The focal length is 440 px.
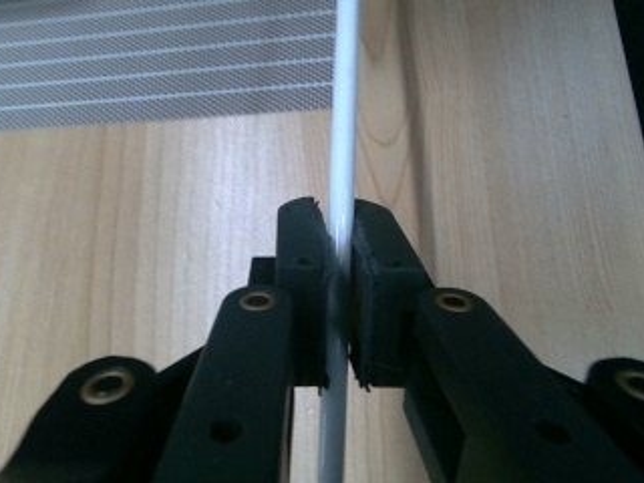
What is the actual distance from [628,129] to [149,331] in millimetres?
210

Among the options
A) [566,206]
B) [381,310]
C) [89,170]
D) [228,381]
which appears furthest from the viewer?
[89,170]

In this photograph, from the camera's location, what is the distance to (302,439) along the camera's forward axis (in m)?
0.165

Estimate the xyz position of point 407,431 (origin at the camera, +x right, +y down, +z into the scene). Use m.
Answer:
(0.031, 0.070, 0.162)

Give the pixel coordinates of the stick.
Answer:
(343, 121)

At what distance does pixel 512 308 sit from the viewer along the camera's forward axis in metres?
0.167

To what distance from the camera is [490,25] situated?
19.4 centimetres

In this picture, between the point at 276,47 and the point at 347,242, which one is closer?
the point at 347,242

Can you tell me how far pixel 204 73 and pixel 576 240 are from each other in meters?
0.176

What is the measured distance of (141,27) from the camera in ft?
0.710

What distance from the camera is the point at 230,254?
0.184m

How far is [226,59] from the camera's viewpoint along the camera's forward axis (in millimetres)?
206

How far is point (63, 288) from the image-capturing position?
0.622ft

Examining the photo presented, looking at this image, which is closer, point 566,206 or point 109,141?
point 566,206

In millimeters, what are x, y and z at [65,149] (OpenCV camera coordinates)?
(-125, -44, 205)

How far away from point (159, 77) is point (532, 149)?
17.1 cm

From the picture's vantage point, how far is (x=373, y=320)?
0.084 meters

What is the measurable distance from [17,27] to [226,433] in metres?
0.270
